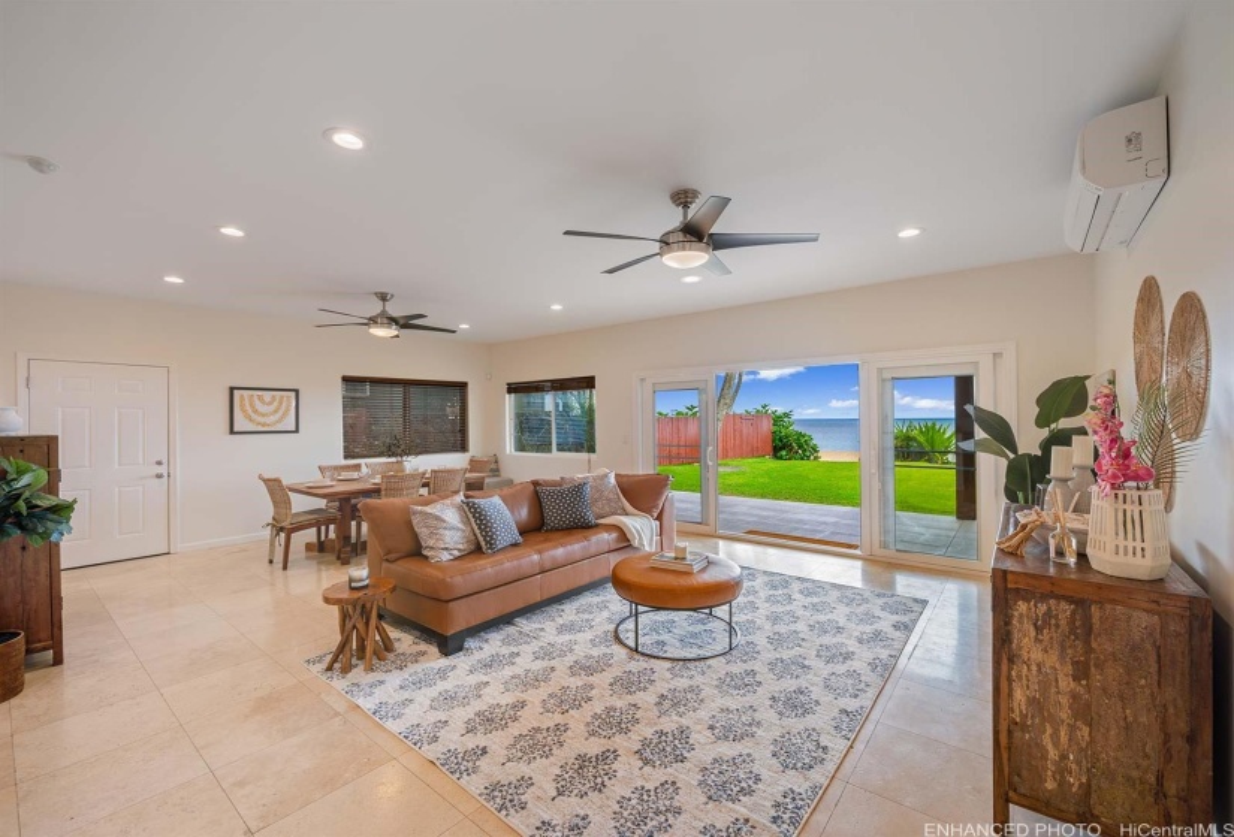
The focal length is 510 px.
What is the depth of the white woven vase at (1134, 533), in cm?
156.6
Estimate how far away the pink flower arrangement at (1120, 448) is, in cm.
168.4
